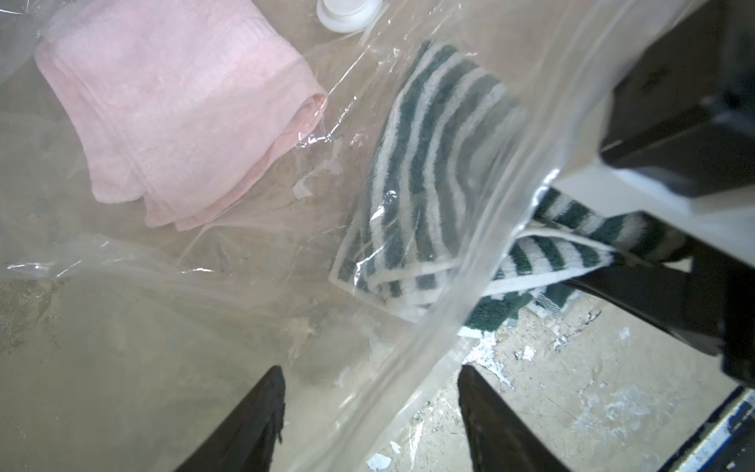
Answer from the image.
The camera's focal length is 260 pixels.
- lateral delta fingertips to the pink towel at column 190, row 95
a: 15.1 cm right
b: 15.1 cm left
- b
- would 40 cm of forward travel leave the gripper short of the pink towel
a: No
b: Yes
- a
- In this camera frame, is the pink towel above or below where the gripper is pointing, i.e. should it move up or down?
a: down
b: up
- b
